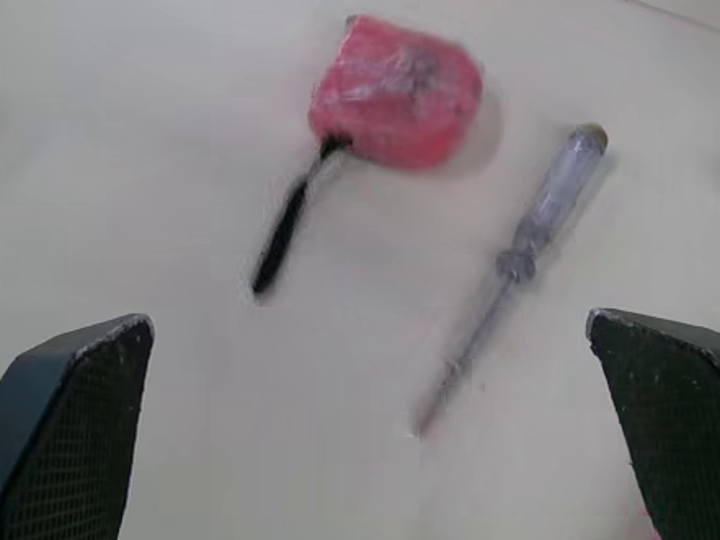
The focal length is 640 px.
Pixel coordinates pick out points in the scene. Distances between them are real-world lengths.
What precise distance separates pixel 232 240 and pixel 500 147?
0.325 ft

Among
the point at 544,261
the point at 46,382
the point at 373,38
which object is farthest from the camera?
the point at 373,38

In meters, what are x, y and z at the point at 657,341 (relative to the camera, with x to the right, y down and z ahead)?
(0.039, 0.009, 0.085)

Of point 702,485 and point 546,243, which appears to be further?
point 546,243

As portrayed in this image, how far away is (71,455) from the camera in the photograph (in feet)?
0.220

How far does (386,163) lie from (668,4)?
14.8 centimetres

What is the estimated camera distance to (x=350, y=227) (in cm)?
21.1

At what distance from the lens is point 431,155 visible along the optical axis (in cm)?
22.5

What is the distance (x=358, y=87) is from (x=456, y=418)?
117 millimetres

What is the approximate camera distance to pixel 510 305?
0.199 m

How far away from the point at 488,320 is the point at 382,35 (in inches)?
4.55

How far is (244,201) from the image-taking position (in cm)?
21.4

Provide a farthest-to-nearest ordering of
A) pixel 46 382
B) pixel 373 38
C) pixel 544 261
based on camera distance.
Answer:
1. pixel 373 38
2. pixel 544 261
3. pixel 46 382

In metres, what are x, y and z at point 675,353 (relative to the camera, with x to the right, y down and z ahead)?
(0.039, 0.010, 0.081)

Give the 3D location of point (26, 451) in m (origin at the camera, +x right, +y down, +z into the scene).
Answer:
(-0.032, 0.017, 0.059)

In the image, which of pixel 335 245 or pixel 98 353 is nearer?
pixel 98 353

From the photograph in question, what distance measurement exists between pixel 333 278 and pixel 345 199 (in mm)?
30

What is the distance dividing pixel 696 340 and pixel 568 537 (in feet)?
0.341

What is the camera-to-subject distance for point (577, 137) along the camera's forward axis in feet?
0.754

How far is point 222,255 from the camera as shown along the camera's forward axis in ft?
0.667

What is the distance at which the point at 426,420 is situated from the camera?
0.591ft

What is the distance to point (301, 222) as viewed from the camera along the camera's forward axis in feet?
0.693

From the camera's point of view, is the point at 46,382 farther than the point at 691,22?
No
